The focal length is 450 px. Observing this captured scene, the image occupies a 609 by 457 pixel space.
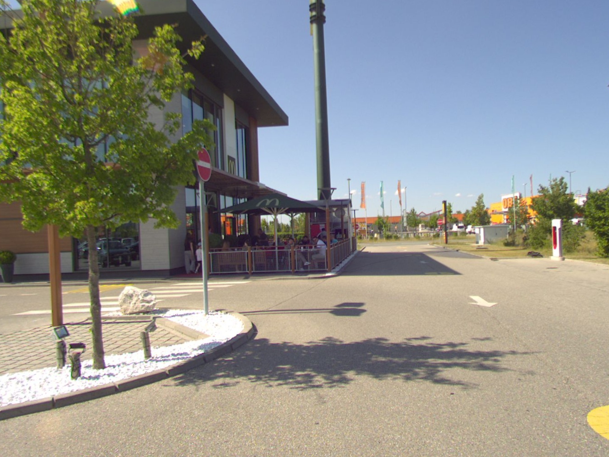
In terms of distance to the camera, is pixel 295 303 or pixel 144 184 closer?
pixel 144 184

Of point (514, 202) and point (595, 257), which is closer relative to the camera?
point (595, 257)

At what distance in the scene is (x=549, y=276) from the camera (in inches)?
549

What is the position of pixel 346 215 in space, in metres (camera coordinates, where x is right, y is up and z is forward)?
(2.61, 0.78, 27.60)

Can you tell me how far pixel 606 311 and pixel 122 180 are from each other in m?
8.08

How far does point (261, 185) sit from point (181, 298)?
532 inches

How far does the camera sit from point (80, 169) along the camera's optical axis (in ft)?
17.2

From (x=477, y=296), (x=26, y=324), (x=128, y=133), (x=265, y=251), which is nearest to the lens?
(x=128, y=133)

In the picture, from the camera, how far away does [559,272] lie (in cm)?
1547

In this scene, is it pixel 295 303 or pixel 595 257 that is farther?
pixel 595 257

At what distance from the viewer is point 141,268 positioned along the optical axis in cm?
1729

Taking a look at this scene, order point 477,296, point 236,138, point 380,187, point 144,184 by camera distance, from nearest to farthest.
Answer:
point 144,184 → point 477,296 → point 236,138 → point 380,187

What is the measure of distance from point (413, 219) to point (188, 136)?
244 feet

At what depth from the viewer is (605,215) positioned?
19860 mm

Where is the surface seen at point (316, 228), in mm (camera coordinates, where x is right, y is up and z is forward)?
(784, 20, 27995)

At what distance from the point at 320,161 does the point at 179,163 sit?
1063 inches

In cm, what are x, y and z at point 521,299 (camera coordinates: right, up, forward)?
(454, -145, 928)

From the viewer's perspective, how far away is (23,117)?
441 cm

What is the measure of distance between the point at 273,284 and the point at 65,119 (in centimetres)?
971

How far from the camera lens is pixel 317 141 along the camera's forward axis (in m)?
32.1

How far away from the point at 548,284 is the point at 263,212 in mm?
11536

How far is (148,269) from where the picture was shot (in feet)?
56.7

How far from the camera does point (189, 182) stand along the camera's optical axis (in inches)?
227
